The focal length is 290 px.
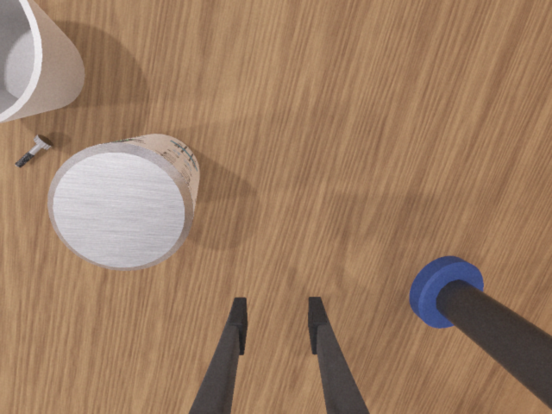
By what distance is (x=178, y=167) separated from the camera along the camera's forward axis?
0.153 meters

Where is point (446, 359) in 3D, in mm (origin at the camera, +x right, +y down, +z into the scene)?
(236, 211, 403)

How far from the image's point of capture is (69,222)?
0.137 metres

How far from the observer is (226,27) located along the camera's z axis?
23.6cm

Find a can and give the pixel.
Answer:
(126, 201)

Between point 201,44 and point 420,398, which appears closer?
point 201,44

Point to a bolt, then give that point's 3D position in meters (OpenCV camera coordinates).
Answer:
(35, 149), at (-0.184, -0.044, 0.223)

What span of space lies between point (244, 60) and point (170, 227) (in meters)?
0.168

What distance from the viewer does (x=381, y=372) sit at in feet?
1.254

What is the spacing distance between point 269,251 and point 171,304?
4.37 inches

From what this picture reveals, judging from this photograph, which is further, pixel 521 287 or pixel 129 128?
pixel 521 287

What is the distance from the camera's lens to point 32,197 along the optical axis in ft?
0.783

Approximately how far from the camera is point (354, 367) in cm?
37.0

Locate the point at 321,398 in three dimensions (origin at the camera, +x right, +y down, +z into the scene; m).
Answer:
(0.058, 0.245, 0.372)

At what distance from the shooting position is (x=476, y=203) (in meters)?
0.340

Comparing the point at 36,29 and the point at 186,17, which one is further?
the point at 186,17

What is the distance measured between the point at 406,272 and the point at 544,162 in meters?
0.210

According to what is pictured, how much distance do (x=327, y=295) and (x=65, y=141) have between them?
28.9cm

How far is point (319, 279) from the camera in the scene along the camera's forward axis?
32.1 centimetres
